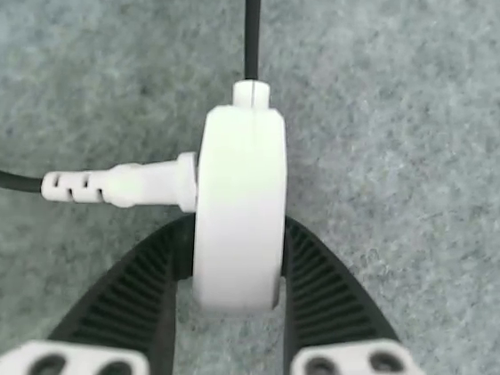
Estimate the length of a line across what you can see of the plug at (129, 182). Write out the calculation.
Real size: about 3.6 cm
Edge pixels: (43, 182), (195, 182)
Apparent size = 195 - 43 = 152 px
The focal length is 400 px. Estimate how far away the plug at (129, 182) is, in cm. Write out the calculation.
Depth = focal length * real size / apparent size = 400 * 3.6 / 152 = 9.5 cm
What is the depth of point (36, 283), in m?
0.10
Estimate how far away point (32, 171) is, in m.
0.10
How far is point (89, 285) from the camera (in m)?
0.10
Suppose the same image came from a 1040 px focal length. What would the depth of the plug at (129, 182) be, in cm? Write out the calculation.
Depth = focal length * real size / apparent size = 1040 * 3.6 / 152 = 24.6 cm
